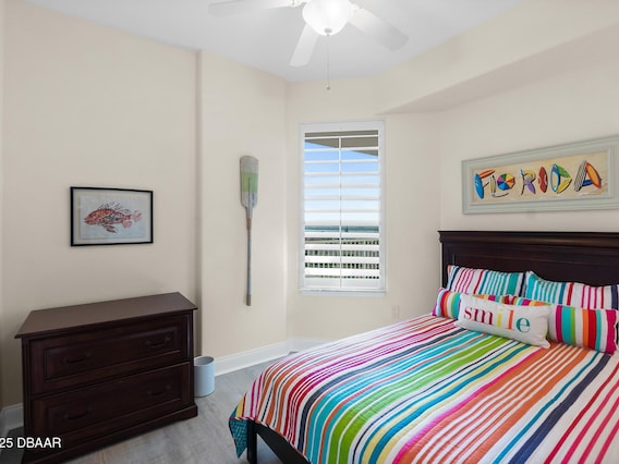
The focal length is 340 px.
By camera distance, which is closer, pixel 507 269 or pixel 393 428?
pixel 393 428

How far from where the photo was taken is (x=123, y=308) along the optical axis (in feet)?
7.79

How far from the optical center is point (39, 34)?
2380mm

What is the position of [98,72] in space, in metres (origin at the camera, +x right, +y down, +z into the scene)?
(-1.56, -1.19, 2.59)

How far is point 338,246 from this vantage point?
3417 mm

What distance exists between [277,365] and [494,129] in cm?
255

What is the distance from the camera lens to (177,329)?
2.34m

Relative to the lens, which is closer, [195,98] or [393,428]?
[393,428]

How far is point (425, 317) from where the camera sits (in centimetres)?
264

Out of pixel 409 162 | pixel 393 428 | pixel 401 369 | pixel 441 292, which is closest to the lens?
pixel 393 428

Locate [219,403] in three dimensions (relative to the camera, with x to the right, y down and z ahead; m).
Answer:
(-0.67, 1.29, 2.58)

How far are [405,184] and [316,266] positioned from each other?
121cm

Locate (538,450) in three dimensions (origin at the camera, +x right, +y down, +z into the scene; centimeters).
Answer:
(75, 72, 109)

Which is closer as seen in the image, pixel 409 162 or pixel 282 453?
pixel 282 453

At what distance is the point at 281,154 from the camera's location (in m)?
3.47

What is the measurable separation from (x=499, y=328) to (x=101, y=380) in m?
2.47

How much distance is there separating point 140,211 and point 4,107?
1.02 meters

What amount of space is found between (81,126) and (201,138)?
2.78 ft

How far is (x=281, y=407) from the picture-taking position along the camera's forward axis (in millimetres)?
1678

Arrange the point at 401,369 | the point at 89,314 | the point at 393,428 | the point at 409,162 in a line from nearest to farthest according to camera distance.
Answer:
the point at 393,428 < the point at 401,369 < the point at 89,314 < the point at 409,162

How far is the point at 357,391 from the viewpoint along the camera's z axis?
1500mm

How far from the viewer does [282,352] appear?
3477 mm

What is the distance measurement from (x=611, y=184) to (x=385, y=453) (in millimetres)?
2243
